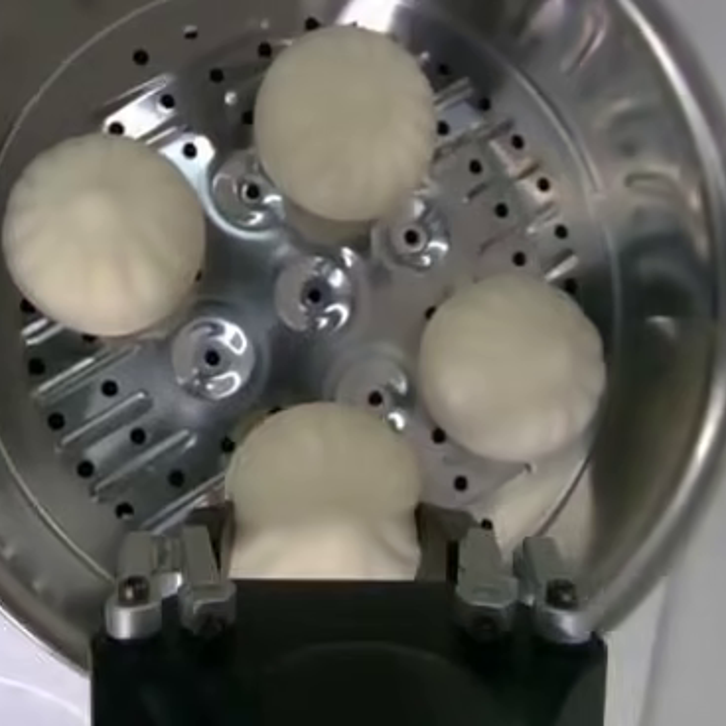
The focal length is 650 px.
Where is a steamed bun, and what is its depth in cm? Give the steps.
Position in the image: (105, 216)
Endpoints: (13, 189), (193, 279)
Size in pixels = √((193 - 13)² + (279 - 189)²) = 201 px
True size ≈ 7.3 cm
Distance from the camera = focal length × true size / size in pixels = 650 × 7.3 / 201 = 23.6 cm
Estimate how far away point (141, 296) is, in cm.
24.3
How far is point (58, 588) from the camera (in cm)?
21.5
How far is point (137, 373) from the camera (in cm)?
27.1
